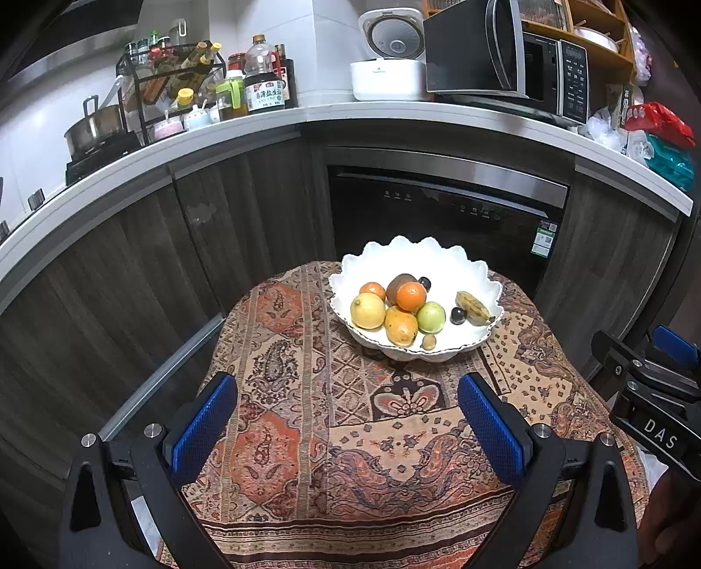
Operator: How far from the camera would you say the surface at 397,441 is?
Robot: 11.6 in
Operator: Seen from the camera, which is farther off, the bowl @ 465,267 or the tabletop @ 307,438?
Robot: The bowl
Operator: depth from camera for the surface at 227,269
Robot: 21.8 in
